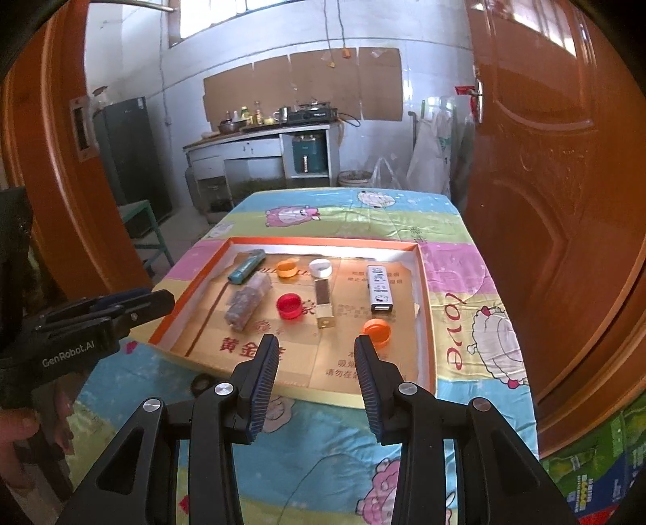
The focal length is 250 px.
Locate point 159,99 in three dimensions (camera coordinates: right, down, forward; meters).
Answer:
(-1.747, -1.946, 1.783)

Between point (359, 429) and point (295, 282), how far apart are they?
0.206 meters

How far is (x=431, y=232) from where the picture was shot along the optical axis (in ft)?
1.370

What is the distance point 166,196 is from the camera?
2404 millimetres

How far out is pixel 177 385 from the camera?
0.222 meters

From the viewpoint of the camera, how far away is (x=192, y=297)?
31.0cm

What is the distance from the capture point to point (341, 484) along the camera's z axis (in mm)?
144

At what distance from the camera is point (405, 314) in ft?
0.890

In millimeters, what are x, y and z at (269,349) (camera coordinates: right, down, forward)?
(-21, 32, 104)

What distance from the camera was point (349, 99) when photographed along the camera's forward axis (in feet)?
5.329

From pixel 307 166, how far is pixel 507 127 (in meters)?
1.404

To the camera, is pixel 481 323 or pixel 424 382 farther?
pixel 481 323

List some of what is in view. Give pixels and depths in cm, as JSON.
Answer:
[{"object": "orange-rimmed cardboard tray", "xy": [323, 242], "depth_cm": 36.5}]

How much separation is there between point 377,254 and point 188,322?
0.279m

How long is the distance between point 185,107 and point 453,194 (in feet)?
8.473

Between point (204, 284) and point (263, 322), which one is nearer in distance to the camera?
point (263, 322)

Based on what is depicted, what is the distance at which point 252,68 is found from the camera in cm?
155.3

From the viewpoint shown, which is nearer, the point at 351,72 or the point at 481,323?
the point at 481,323
